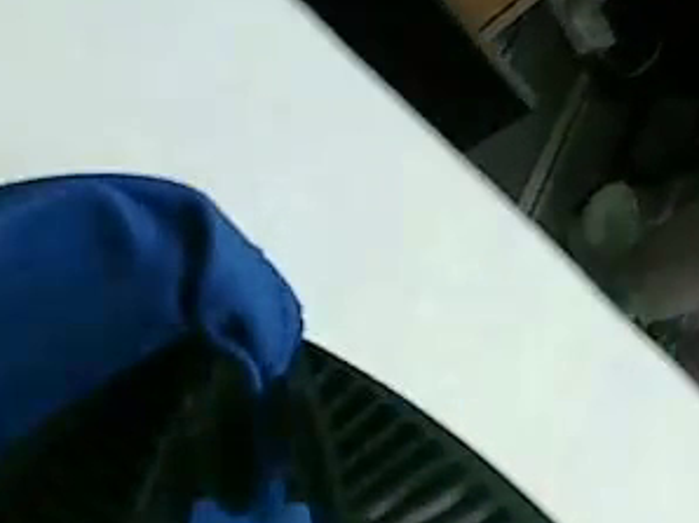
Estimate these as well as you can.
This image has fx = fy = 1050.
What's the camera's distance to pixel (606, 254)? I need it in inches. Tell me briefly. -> Roughly 61.7 in.
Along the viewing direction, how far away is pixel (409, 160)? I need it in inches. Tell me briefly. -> Approximately 15.5 in.
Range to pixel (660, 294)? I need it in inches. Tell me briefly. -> Estimated at 55.2 in.
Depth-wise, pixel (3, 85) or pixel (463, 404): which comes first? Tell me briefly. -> Closer: pixel (3, 85)
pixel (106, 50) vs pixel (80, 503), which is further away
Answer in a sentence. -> Pixel (106, 50) is the more distant one.
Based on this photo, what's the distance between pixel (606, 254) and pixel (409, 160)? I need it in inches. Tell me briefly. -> Close to 48.3 in.
